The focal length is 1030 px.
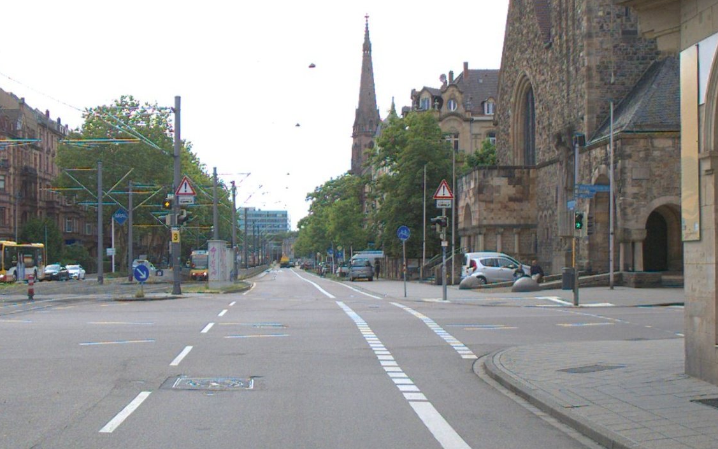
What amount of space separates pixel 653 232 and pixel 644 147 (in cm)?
748

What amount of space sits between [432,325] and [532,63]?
42964 millimetres

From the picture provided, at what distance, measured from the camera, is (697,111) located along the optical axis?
41.0 ft

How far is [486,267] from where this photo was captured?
55218 millimetres

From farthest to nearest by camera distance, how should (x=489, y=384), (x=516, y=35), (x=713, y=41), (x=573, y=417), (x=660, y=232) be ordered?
(x=516, y=35) > (x=660, y=232) > (x=489, y=384) > (x=713, y=41) > (x=573, y=417)

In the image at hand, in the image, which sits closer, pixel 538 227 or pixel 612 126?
pixel 612 126

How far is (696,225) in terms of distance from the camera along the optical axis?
1256cm

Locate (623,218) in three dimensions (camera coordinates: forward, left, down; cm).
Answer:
(4788, -1206, -24)

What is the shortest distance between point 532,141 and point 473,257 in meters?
14.7

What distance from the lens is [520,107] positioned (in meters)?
69.8

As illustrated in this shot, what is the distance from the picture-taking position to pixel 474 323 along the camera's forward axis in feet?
80.4

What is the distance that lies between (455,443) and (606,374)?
15.5ft

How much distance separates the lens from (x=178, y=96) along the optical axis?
40.8m

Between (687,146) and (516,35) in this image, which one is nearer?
(687,146)

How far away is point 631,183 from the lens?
4789 cm

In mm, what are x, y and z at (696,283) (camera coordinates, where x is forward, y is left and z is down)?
(12645, -4061, 676)

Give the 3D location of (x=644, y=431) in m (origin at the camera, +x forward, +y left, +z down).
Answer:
(9.49, -2.60, 1.80)

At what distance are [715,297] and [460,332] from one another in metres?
10.0

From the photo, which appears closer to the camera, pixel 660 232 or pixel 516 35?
pixel 660 232

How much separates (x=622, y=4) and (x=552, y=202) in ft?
154

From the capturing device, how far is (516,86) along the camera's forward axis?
69255 millimetres

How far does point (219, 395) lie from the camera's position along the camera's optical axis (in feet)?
39.8

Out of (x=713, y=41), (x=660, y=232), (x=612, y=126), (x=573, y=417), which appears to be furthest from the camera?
(x=660, y=232)
